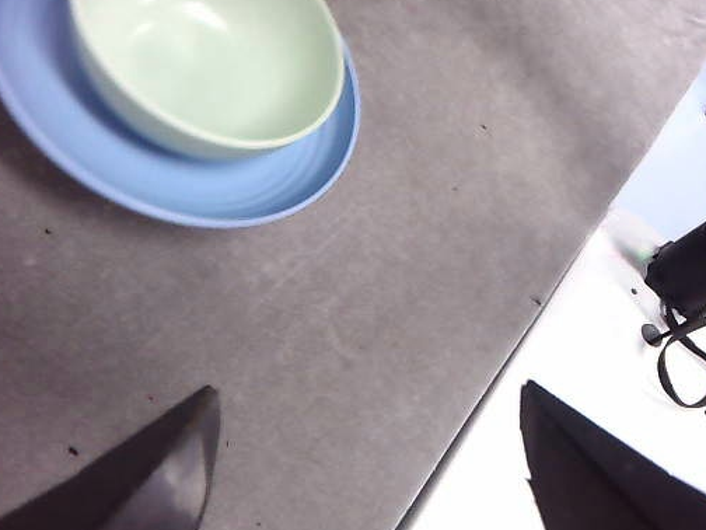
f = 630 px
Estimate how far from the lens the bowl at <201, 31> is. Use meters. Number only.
0.442
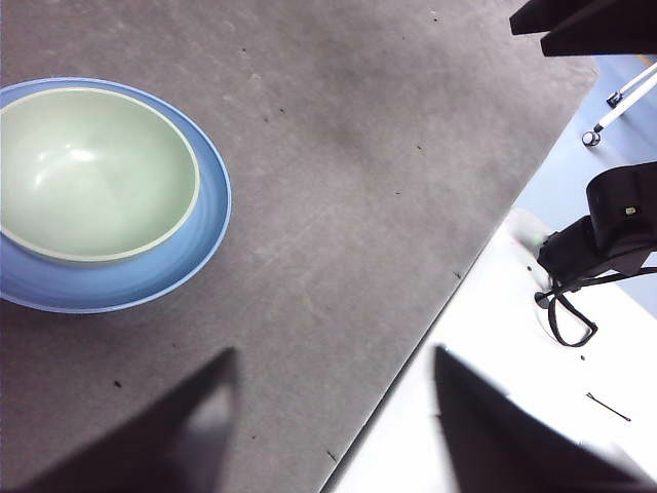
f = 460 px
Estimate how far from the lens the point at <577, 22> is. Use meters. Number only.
0.275
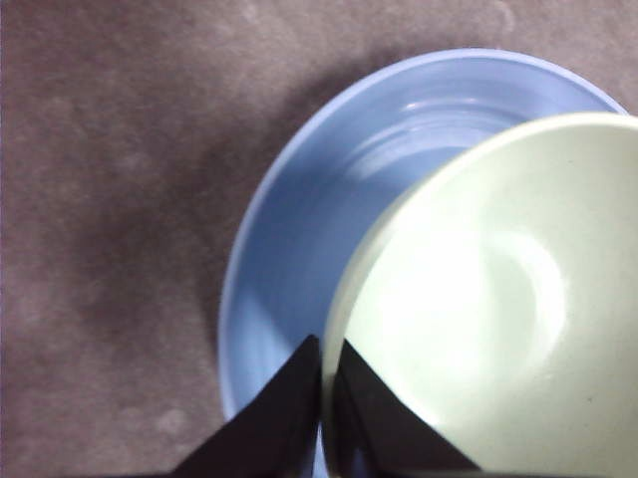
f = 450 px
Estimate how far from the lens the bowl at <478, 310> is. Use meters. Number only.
0.162
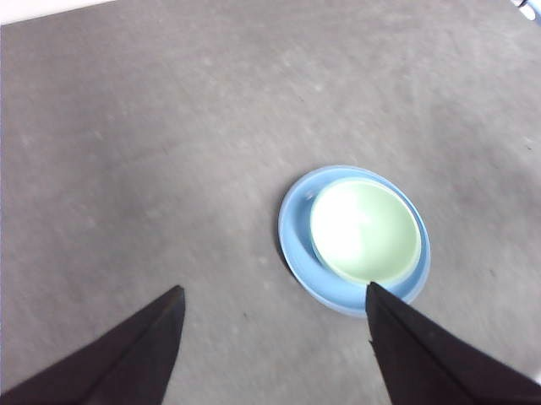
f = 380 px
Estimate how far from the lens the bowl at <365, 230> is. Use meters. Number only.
0.519
